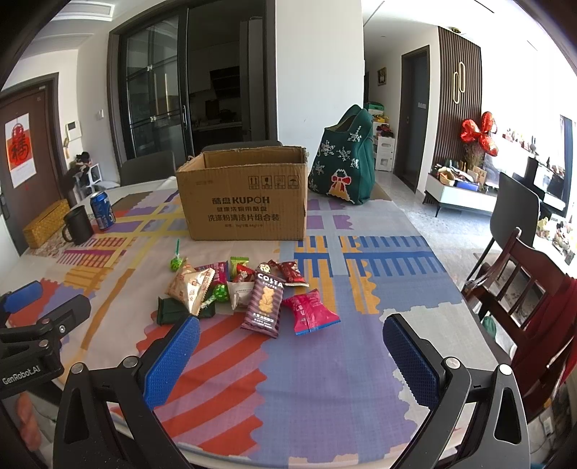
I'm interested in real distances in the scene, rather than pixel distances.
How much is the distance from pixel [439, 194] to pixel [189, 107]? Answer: 2.44 m
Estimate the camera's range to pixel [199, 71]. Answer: 2.49 m
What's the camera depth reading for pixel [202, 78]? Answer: 2.58 m
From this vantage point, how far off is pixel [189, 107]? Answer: 1.33 m
